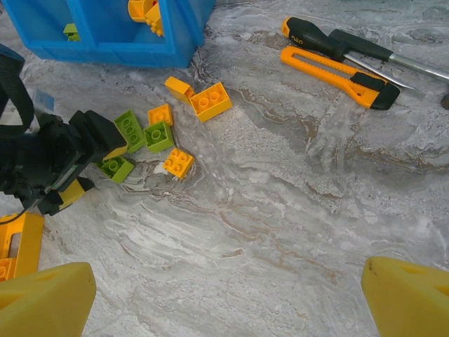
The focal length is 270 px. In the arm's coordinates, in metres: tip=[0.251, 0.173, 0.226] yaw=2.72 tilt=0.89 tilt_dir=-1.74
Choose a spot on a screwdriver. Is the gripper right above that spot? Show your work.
Screwdriver: at (302, 31)
Spot straight below the gripper: (289, 281)
Offset right in the picture ≈ 0.051 m
Offset up in the picture ≈ 0.297 m
Picture right, in the arm's axes = (cos(yaw), sin(yaw)) = (cos(2.72), sin(2.72)) = (-0.912, 0.409)
Picture up, in the arm's axes = (-sin(yaw), cos(yaw)) = (-0.409, -0.912)
Move = offset right · picture right + offset up · picture up = 0.051 · (-0.912, 0.409) + 0.297 · (-0.409, -0.912) = (-0.168, -0.250) m
New position = tip + move = (0.251, 0.173) + (-0.168, -0.250) = (0.083, -0.077) m
Distance to move = √((-0.168)² + (-0.250)²) = 0.301 m
Lined up (within 0.02 m)? 0.301 ≥ 0.02, so no
